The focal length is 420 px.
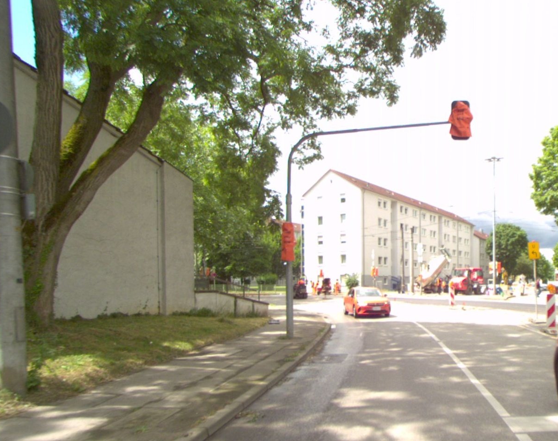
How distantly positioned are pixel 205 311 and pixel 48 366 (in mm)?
8915

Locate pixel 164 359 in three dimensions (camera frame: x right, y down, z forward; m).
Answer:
(-2.13, 2.76, 8.94)

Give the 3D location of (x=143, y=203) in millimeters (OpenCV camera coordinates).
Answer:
(-3627, -378, 14018)

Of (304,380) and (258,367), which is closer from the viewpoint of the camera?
(304,380)

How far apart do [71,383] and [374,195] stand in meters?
54.4

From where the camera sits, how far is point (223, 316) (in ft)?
51.5

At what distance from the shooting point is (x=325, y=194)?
6098cm

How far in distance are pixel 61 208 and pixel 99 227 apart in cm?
396

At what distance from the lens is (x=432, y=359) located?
347 inches

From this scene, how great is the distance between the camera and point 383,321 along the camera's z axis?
17.8 metres

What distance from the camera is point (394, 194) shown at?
6735cm

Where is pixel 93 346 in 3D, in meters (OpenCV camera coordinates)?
(-3.26, 2.38, 8.79)

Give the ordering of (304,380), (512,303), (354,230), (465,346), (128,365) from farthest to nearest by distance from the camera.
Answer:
(354,230) > (512,303) > (465,346) > (128,365) > (304,380)

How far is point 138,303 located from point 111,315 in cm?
87

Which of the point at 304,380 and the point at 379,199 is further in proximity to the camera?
the point at 379,199

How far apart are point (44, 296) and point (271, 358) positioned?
4160mm

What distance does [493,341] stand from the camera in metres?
10.9

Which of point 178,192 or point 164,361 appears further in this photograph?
point 178,192

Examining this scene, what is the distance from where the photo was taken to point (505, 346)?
9783mm

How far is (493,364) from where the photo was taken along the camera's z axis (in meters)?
7.76

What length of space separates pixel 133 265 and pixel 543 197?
25930 mm

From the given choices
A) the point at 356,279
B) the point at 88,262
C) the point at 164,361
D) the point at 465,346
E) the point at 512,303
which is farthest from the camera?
the point at 356,279

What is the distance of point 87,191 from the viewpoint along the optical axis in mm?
9226
